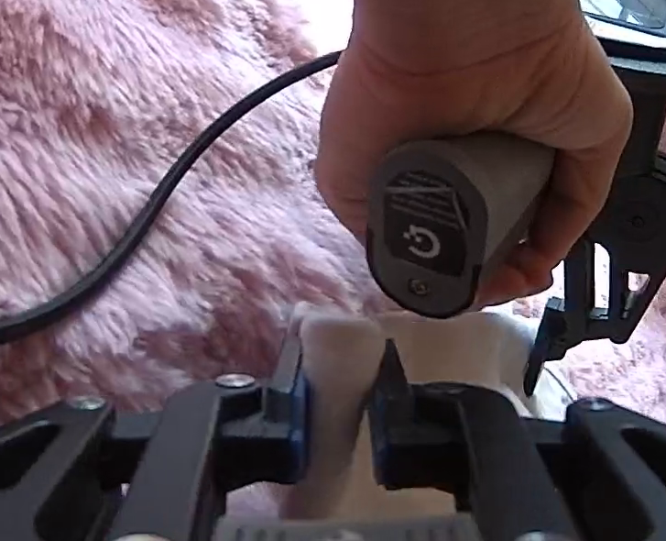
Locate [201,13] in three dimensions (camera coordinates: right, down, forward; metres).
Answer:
(-0.047, -0.090, 0.228)

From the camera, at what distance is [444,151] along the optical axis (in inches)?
5.98

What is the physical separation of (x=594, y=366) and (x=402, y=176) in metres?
0.389

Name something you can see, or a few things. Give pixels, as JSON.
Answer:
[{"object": "black cable", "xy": [78, 298]}]

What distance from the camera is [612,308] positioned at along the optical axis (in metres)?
0.257

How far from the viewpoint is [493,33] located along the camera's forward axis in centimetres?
14.0

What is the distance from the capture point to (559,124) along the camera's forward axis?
16.4 centimetres

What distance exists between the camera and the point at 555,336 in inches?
10.94

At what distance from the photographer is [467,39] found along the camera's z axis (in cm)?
14.0

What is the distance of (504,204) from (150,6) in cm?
12.7

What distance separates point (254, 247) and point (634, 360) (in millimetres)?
634

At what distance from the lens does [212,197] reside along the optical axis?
186 millimetres

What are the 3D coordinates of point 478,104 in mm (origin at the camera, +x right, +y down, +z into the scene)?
(33, -38, 151)

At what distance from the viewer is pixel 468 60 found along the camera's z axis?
0.474ft
